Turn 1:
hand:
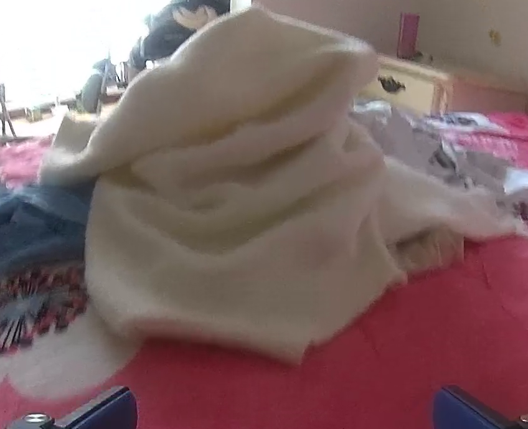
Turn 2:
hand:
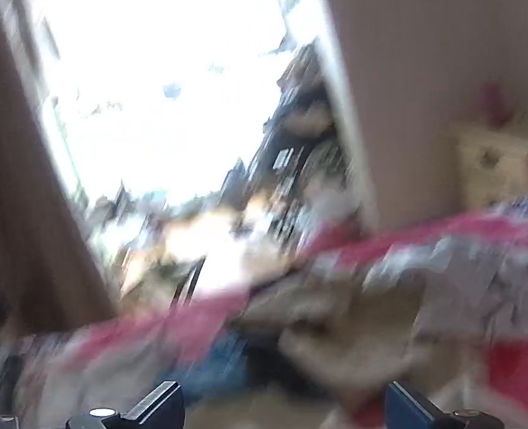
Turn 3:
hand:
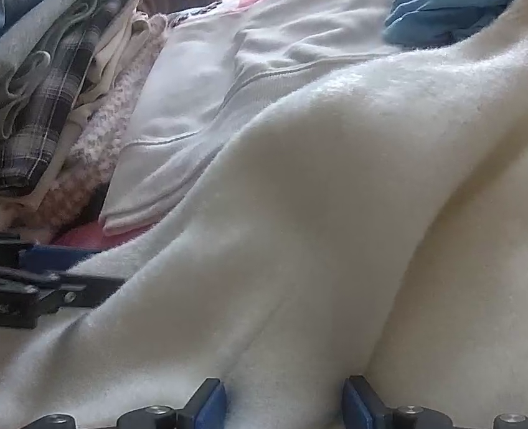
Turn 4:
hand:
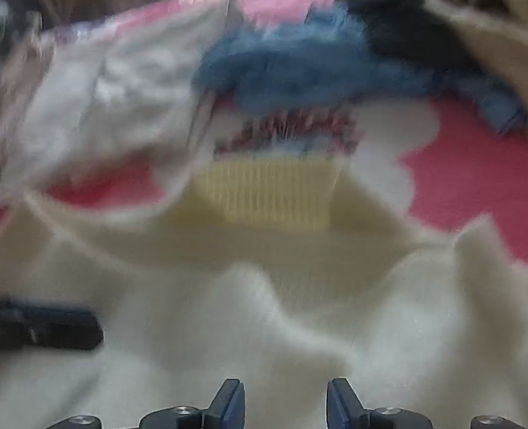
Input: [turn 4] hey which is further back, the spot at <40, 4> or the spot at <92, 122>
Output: spot at <40, 4>
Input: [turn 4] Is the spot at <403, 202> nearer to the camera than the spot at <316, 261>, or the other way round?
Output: spot at <316, 261>
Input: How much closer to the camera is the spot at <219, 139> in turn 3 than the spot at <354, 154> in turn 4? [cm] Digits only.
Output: 7.1
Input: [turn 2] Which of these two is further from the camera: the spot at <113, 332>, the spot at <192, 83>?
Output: spot at <192, 83>
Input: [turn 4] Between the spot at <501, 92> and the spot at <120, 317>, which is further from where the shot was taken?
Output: spot at <501, 92>
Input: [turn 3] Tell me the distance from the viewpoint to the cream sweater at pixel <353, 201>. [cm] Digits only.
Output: 16.7
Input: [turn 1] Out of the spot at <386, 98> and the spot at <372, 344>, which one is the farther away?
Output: spot at <386, 98>
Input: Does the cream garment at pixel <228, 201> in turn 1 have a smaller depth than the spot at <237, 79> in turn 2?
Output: yes
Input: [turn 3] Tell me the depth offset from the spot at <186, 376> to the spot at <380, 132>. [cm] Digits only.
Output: 2.3
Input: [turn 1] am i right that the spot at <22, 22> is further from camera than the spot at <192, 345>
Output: yes
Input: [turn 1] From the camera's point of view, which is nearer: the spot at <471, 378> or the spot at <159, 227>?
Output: spot at <471, 378>
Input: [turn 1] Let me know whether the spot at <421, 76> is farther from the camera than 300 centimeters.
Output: no
